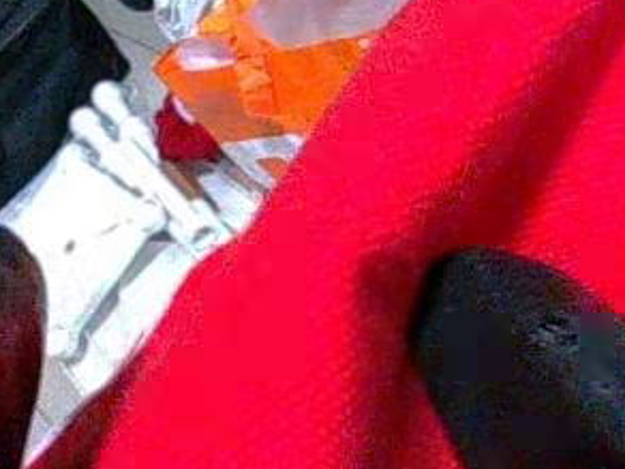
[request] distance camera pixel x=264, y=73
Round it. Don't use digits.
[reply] Ninety-one centimetres.
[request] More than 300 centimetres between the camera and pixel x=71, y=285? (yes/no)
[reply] No.
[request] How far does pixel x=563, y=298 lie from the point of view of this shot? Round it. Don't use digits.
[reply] Nine centimetres.
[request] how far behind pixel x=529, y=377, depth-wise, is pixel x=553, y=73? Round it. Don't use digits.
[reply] Two centimetres.
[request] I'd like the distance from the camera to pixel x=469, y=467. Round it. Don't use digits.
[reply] Nine centimetres.
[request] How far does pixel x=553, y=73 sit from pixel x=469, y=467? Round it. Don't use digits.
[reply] Five centimetres.
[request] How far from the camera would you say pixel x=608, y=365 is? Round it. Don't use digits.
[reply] Eight centimetres.
